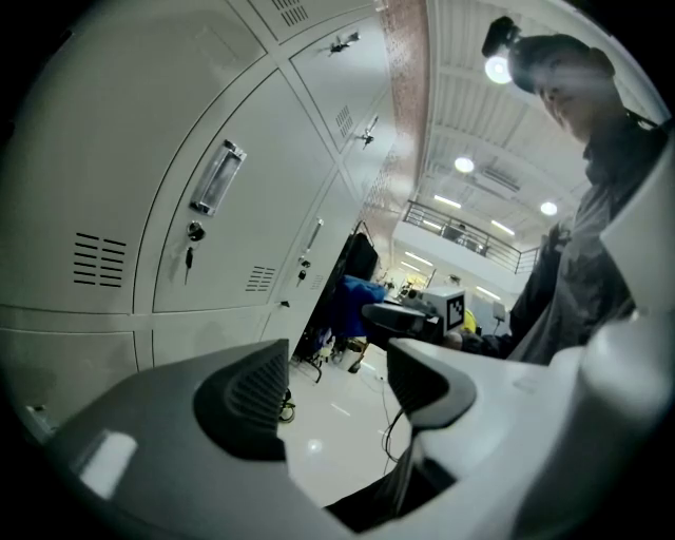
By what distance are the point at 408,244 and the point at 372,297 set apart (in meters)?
4.124

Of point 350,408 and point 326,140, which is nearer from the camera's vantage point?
point 326,140

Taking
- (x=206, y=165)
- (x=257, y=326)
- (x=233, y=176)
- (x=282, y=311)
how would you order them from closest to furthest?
(x=206, y=165) < (x=233, y=176) < (x=257, y=326) < (x=282, y=311)

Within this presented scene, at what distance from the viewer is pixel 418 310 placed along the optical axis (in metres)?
0.239

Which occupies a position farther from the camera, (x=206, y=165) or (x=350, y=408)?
(x=350, y=408)

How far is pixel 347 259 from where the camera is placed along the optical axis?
49.91 inches

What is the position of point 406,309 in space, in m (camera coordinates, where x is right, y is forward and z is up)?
(0.105, 0.227, -0.065)

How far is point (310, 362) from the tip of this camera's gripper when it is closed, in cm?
138.4

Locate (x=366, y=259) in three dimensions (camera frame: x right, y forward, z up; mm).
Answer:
(242, 1312, 61)

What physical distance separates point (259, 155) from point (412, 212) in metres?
4.609

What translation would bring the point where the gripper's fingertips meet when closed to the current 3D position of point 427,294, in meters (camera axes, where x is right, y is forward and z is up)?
(0.146, 0.138, 0.006)

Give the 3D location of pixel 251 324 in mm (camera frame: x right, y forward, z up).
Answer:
(-216, 358, -144)

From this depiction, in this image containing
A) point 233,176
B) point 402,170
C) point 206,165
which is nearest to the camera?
point 206,165

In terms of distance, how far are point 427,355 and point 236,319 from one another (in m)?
0.366

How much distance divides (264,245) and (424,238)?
14.040ft

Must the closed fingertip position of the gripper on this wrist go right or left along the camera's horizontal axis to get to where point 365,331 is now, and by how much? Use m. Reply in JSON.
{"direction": "right", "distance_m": 0.031}

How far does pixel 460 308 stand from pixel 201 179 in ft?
1.417

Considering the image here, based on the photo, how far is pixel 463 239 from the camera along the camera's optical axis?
12.021 ft

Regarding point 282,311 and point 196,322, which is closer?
point 196,322

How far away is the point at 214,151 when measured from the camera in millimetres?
151

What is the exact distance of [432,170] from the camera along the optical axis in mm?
3744

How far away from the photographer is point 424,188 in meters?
4.294

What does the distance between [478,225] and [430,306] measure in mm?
5699

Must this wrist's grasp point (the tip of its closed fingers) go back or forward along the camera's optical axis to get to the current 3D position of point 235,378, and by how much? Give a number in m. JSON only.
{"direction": "back", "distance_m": 0.052}

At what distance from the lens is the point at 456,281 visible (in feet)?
12.467

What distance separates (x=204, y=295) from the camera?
226mm

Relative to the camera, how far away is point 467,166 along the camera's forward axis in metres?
2.834
